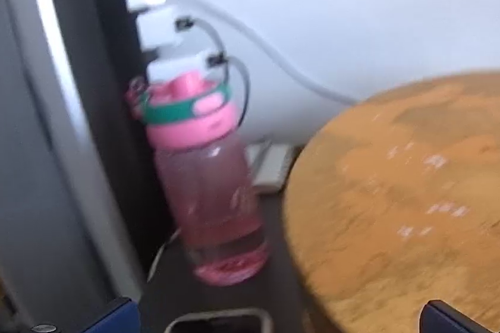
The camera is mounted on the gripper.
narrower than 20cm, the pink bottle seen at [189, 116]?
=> yes
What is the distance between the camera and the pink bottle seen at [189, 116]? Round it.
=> 12in
